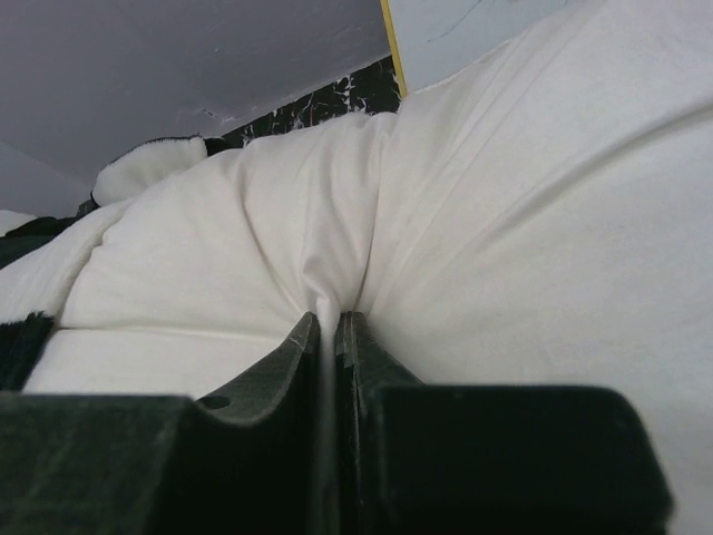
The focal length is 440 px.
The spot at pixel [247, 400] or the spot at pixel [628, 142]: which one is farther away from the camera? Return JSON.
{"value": "spot at pixel [628, 142]"}
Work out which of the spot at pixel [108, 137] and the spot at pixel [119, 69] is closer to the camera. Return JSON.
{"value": "spot at pixel [119, 69]"}
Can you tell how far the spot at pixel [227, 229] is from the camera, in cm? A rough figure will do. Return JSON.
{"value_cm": 19}
